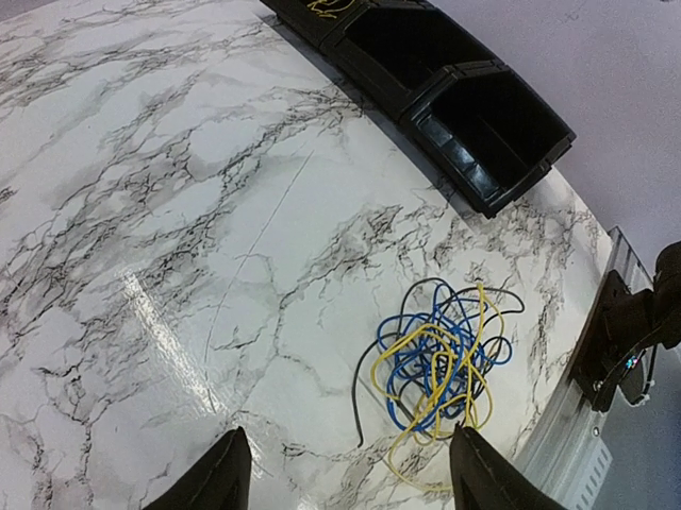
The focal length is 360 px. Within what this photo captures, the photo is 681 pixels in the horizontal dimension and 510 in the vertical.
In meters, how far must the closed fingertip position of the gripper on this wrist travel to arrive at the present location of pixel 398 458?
0.134

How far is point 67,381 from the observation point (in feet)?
0.503

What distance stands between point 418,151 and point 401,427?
25.0cm

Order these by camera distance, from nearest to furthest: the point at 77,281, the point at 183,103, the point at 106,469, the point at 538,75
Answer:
the point at 106,469 → the point at 77,281 → the point at 183,103 → the point at 538,75

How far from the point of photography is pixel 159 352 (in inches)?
7.18

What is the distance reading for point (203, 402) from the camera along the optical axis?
0.180 metres

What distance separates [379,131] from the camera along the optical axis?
0.329m

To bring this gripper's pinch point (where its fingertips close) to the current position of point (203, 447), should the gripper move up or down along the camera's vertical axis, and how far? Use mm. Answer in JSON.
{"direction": "down", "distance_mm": 49}

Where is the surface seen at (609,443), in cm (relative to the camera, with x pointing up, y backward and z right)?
(-18.6, -26.8, 26.8)

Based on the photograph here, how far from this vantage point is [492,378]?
252 mm

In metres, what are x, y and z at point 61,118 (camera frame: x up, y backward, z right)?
(0.120, -0.217, -0.238)

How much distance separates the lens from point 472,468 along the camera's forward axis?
0.074 metres

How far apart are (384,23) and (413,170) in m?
0.177

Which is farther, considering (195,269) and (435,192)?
(435,192)

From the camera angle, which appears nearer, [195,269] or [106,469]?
[106,469]

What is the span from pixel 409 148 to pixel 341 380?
0.748 feet

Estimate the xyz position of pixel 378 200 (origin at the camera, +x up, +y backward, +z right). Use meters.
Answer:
(0.050, -0.288, 0.025)

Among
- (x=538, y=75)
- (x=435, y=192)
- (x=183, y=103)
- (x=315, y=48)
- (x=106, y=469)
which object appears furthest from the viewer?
(x=538, y=75)

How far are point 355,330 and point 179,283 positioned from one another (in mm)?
116

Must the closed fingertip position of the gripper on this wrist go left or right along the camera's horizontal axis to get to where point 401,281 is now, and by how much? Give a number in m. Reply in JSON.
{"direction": "right", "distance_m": 0.039}

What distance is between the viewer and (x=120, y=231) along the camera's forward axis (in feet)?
0.665

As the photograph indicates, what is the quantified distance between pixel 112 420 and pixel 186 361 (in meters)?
0.057

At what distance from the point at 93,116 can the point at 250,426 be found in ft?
0.878

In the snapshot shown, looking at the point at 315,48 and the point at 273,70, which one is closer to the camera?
the point at 273,70

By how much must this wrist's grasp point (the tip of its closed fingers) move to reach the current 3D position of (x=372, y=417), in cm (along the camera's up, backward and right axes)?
(-4.3, -11.6, 1.5)

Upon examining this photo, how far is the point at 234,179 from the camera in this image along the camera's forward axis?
0.821ft

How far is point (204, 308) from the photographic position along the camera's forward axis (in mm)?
203
